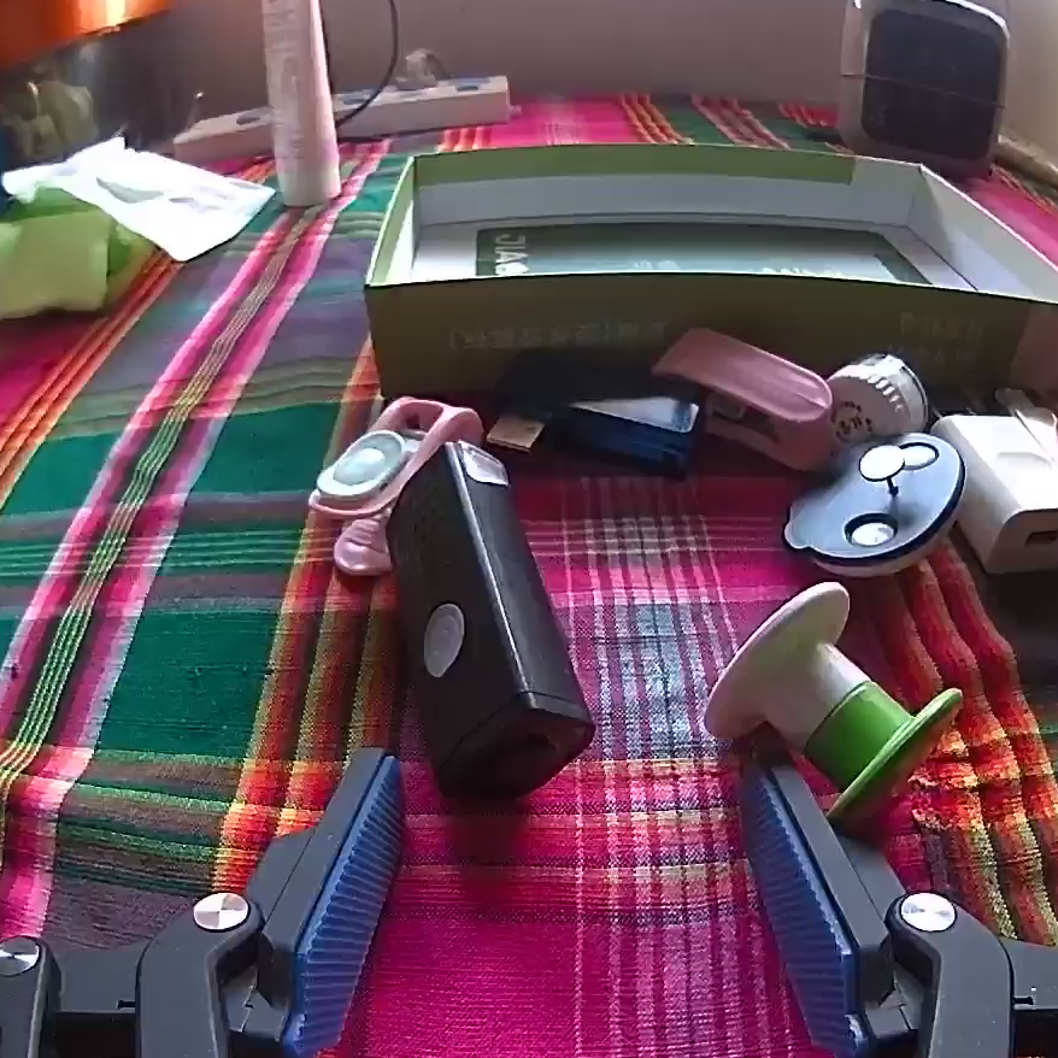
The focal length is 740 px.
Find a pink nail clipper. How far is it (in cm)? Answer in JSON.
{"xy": [363, 482], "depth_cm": 14.8}
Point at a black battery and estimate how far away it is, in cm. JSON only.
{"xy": [497, 689], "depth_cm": 11.1}
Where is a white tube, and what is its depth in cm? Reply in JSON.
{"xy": [295, 41], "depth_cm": 27.2}
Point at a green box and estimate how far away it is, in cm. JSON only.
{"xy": [824, 259], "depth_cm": 27.8}
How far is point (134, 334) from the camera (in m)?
0.250
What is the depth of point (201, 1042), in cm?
5.5
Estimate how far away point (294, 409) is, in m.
0.204
